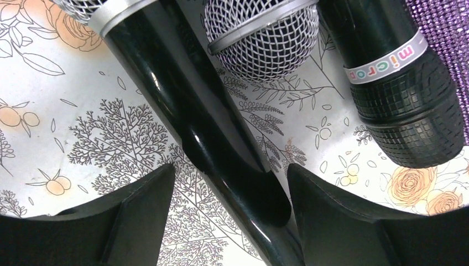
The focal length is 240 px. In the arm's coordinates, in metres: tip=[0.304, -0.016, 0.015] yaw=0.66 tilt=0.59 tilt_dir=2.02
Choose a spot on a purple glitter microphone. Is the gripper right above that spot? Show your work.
Purple glitter microphone: at (448, 33)
Spot straight below the gripper: (231, 165)
Offset right in the image ≈ 0.102 m
Offset up in the image ≈ 0.075 m
Image right, in the arm's axes = (cos(yaw), sin(yaw)) = (cos(0.66), sin(0.66)) = (0.790, 0.613)
Image up, in the arm's axes = (-sin(yaw), cos(yaw)) = (-0.613, 0.790)
Move = offset right * image right + offset up * image up = 0.102 * (0.790, 0.613) + 0.075 * (-0.613, 0.790) = (0.035, 0.122) m
New position = tip + move = (0.304, -0.016) + (0.035, 0.122) = (0.339, 0.106) m
Length of the move = sqrt(0.035^2 + 0.122^2) = 0.127 m
Lined up (within 0.02 m)? 0.127 >= 0.02, so no
